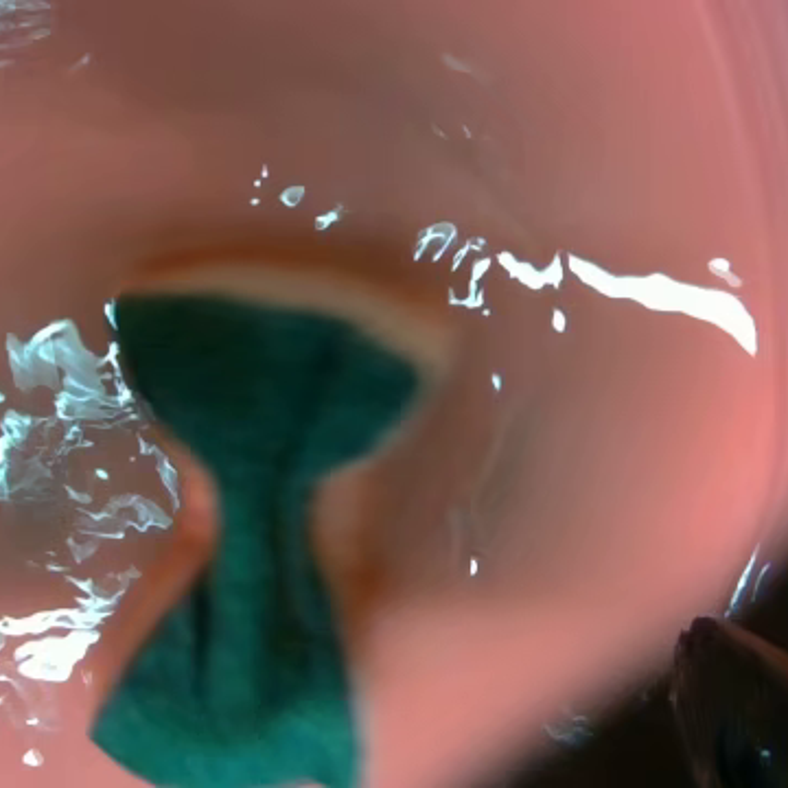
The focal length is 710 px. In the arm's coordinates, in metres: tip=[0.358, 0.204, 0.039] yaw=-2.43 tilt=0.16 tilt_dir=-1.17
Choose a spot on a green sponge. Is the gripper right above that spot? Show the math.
Green sponge: pixel (270, 384)
Going straight down, the gripper lands at: (317, 518)
Error right in the picture ≈ -0.008 m
Error up in the picture ≈ 0.026 m
Picture right, in the arm's axes = (cos(yaw), sin(yaw)) = (cos(-2.43), sin(-2.43)) = (-0.757, -0.653)
Picture up, in the arm's axes = (-sin(yaw), cos(yaw)) = (0.653, -0.757)
Move = error right × picture right + error up × picture up = -0.008 × (-0.757, -0.653) + 0.026 × (0.653, -0.757) = (0.023, -0.014) m
Goal = tip + move = (0.358, 0.204) + (0.023, -0.014) = (0.381, 0.190) m
Distance to move = √(0.023² + (-0.014)²) = 0.027 m
Lined up (within 0.02 m)? 0.027 ≥ 0.02, so no
